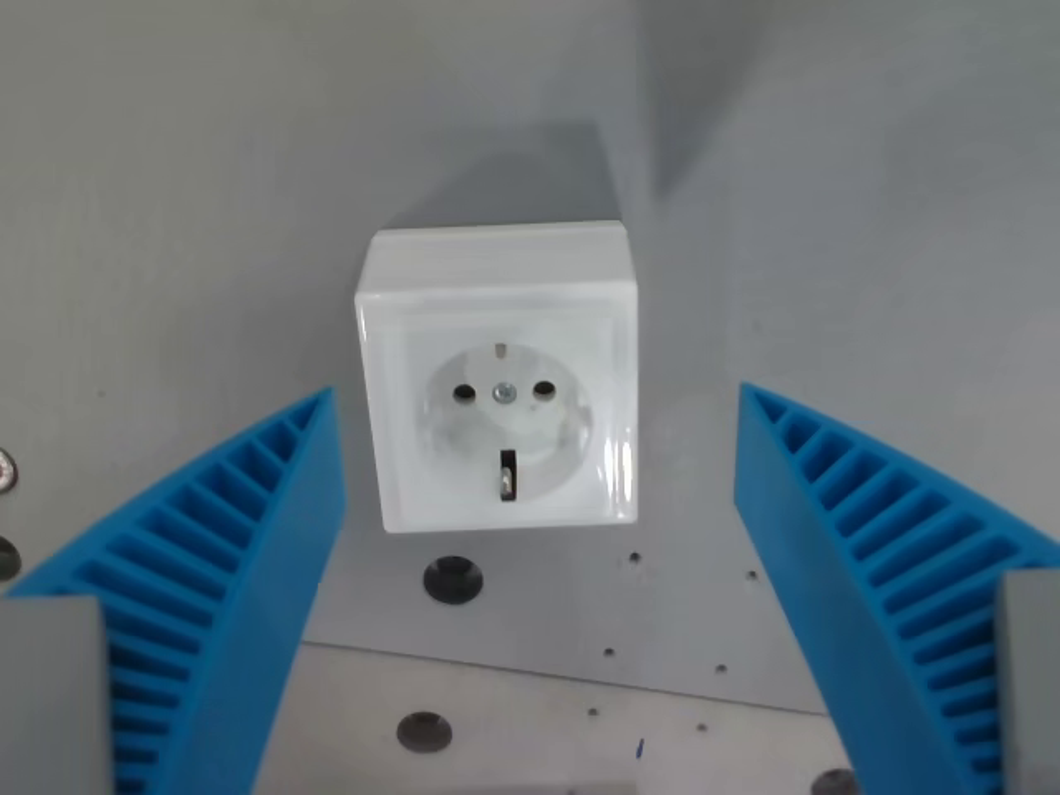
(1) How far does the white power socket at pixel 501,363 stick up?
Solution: 0.050 m.
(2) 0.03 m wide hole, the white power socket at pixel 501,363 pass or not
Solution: No.
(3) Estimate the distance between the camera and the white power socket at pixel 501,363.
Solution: 0.231 m.
